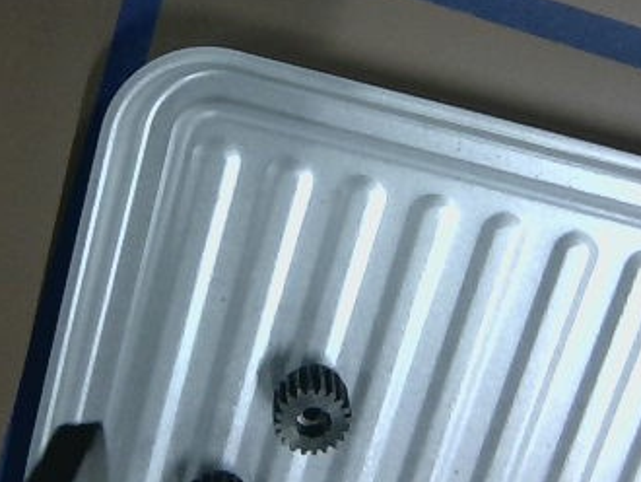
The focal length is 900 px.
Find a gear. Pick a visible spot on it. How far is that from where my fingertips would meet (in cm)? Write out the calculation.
Where the fingertips would meet: at (375, 438), depth ~ 16.0 cm
Gear: at (311, 395), depth ~ 24.4 cm
Forward = object depth - fingertip depth = 24.4 - 16.0 = 8.4 cm
Right of the fingertips ~ -1.1 cm
Down from the fingertips ~ 1.9 cm
Straight-line distance = sqrt(forward**2 + right**2 + down**2) = sqrt(8.4**2 + (-1.1)**2 + 1.9**2) = 8.7 cm
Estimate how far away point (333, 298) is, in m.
0.250
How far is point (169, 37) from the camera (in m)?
0.237
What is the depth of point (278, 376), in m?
0.255
